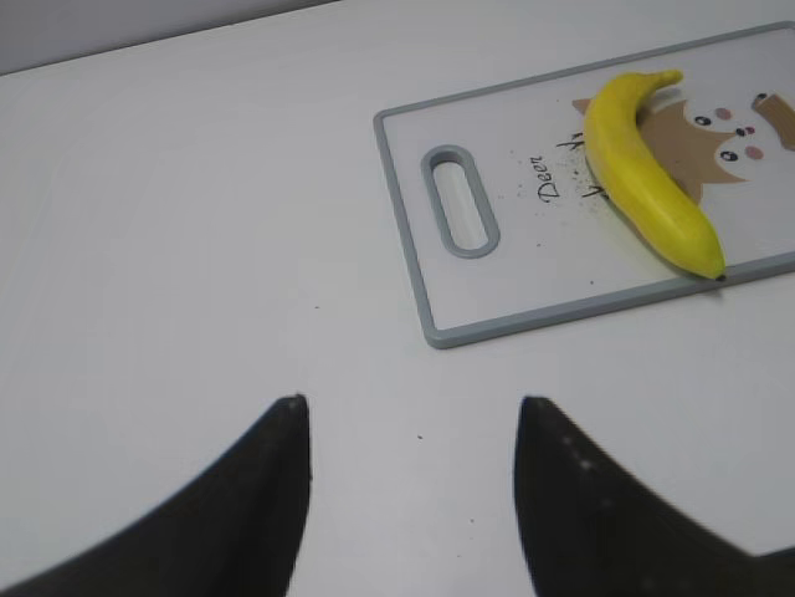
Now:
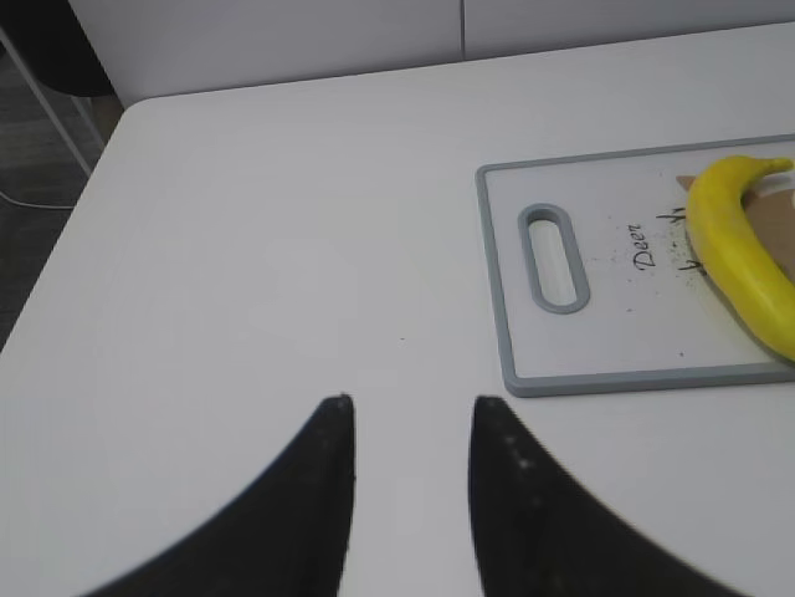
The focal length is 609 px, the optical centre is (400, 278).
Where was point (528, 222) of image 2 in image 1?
[432, 166]
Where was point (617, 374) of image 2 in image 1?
[534, 312]
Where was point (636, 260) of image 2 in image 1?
[541, 193]
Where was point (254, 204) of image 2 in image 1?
[137, 181]
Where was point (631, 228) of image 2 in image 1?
[533, 160]
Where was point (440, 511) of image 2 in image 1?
[374, 477]
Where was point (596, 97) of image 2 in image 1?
[486, 25]
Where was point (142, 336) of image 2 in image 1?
[31, 343]
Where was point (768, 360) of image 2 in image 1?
[673, 276]
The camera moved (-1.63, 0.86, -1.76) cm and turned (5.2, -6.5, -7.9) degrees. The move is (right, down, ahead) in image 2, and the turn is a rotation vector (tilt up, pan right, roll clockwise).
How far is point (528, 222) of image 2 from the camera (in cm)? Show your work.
In image 1: (432, 166)
Lens distortion: small
With the camera's turn undone = (432, 166) rotated by (-5.2, 6.5, 7.9) degrees = (512, 231)
Disparity in x = 512 - 528 = -16 px
Pixels from centre = 512 - 400 = 112 px
Depth = (focal length × move right - pixels from centre × move ahead) / disparity = (609 × (-1.63) - 112 × (-1.76)) / (-16) = (-992.67 - (-197.12)) / (-16) = -795.55 / (-16) = 49.7 cm
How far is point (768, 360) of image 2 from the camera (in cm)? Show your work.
In image 1: (673, 276)
Lens distortion: small
With the camera's turn undone = (673, 276) rotated by (-5.2, 6.5, 7.9) degrees = (756, 378)
Disparity in y = 378 - 360 = 18 px
Pixels from centre = 378 - 278 = 100 px
Depth = (focal length × move down - pixels from centre × move ahead) / disparity = (609 × 0.86 - 100 × (-1.76)) / 18 = (523.74 - (-176)) / 18 = 699.74 / 18 = 38.9 cm
